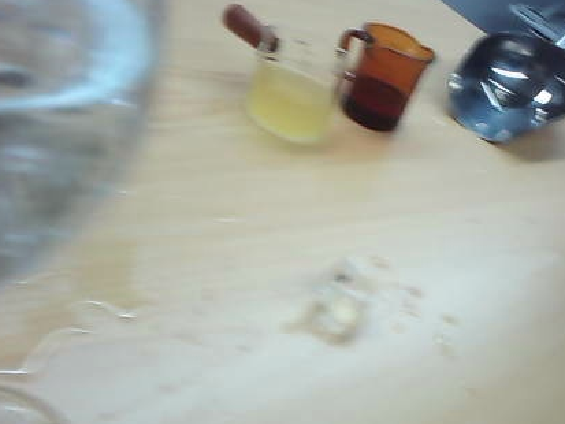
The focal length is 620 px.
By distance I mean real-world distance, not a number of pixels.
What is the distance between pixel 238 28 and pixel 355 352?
26.3 cm

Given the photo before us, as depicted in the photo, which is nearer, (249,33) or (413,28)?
(249,33)

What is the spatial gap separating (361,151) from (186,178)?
5.68 inches

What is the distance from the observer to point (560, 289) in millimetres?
382

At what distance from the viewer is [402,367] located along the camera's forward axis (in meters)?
0.287

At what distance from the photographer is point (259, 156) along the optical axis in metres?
0.397

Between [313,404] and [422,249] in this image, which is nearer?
[313,404]

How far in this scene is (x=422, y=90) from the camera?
22.67 inches

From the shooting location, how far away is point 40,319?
253 millimetres

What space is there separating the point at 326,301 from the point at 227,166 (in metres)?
0.116

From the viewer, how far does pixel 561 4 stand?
3.160 m

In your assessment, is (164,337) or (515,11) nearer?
(164,337)

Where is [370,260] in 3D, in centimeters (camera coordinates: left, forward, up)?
(-4.9, 34.6, -2.7)

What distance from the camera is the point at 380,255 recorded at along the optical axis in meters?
0.353

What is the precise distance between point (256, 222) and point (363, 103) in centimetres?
17.2

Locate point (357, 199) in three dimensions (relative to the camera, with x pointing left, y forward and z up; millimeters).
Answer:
(-48, 393, 8)

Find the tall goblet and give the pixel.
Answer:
(12,97)

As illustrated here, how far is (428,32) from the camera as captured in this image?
0.728 meters
